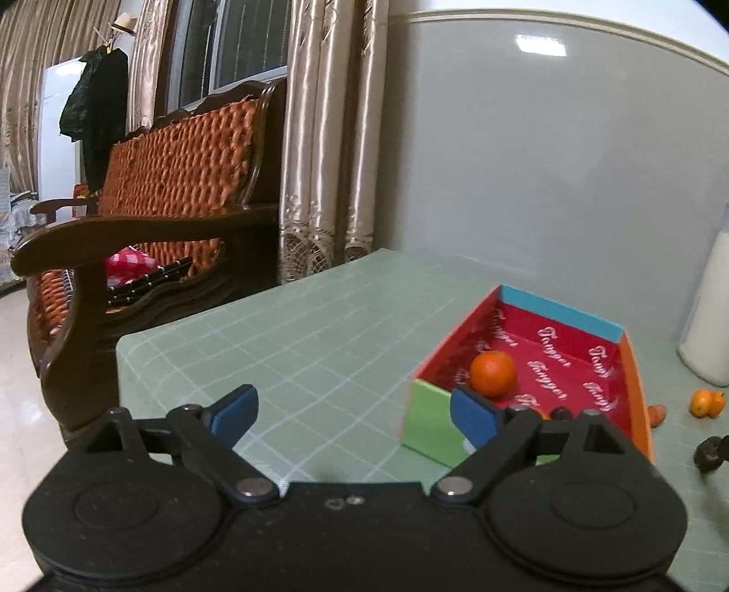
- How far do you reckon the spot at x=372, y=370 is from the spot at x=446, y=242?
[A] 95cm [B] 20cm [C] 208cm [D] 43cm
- [D] 43cm
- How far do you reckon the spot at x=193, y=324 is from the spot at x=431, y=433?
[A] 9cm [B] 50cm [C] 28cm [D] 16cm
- [C] 28cm
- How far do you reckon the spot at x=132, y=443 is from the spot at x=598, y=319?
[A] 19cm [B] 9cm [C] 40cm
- [C] 40cm
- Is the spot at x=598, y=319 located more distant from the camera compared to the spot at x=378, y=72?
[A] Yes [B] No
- [B] No
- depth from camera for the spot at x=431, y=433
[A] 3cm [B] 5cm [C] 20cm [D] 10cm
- [C] 20cm
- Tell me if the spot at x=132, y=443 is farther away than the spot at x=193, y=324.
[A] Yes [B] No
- [B] No
